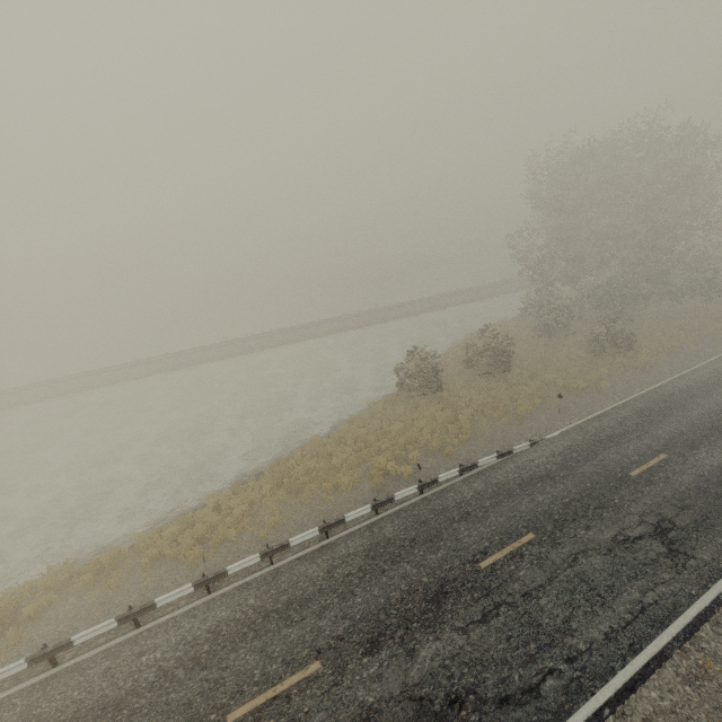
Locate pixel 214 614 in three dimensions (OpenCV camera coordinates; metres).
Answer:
(-4.30, 7.45, 10.62)

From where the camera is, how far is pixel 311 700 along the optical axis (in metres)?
8.26

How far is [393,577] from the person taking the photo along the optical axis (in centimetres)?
1094

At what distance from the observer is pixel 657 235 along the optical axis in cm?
2630

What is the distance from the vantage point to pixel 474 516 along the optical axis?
1279 cm

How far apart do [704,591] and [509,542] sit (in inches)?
188

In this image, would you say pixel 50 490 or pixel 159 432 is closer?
pixel 50 490

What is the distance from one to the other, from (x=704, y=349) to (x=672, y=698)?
24.6 m

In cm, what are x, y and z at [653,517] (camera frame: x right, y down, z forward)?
(954, 509, 1177)

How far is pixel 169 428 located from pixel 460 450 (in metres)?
19.3

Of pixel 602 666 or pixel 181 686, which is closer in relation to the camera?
pixel 602 666

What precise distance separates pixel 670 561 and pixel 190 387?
3255 centimetres

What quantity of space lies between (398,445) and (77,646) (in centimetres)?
1302

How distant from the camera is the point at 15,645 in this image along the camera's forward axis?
10.7 meters

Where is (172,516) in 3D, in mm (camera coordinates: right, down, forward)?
(-8211, 6741, 15688)

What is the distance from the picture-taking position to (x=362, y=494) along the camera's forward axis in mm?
14984

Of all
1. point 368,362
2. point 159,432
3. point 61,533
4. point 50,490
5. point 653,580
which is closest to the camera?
point 653,580

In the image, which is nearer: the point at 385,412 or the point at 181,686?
the point at 181,686

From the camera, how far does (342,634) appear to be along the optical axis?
375 inches

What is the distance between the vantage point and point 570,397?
2036cm

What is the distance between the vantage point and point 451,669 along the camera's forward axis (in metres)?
8.49

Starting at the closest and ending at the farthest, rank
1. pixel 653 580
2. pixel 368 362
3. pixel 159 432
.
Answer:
pixel 653 580 < pixel 159 432 < pixel 368 362
